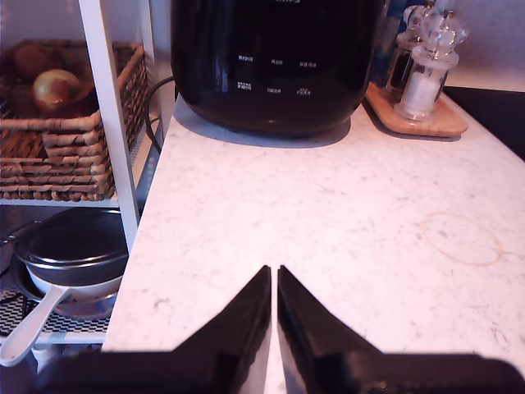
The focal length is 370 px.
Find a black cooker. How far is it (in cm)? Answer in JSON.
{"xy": [276, 57], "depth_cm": 36.6}
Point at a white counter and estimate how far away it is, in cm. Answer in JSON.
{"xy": [329, 229], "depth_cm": 33.1}
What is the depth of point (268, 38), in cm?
35.7
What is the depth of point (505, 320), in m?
0.269
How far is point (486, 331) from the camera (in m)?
0.260
